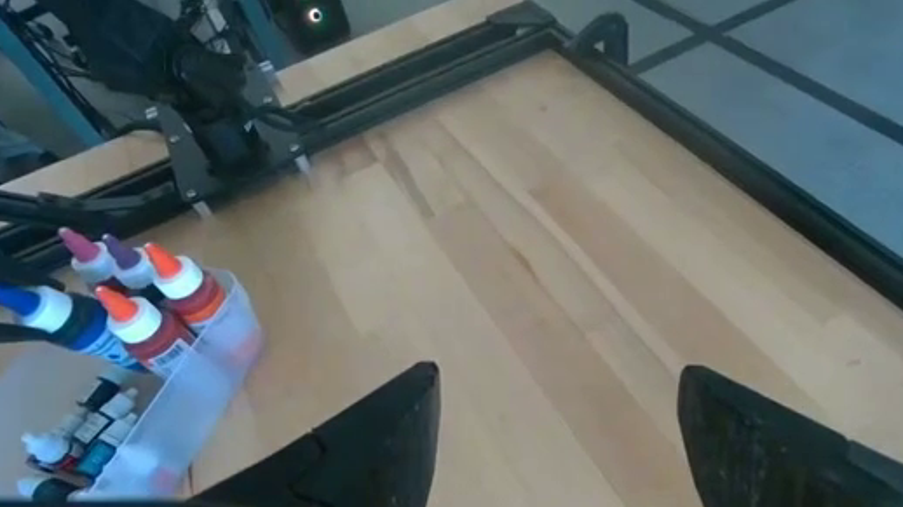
Relative to the gripper, the bottle at (154, 335) is on the left.
Along where the gripper points, the separation between its tips and the orange nozzle at (119, 305) is 23.0cm.
In the left-right direction, the orange nozzle at (119, 305) is displaced from the claw by 25.2cm to the left.
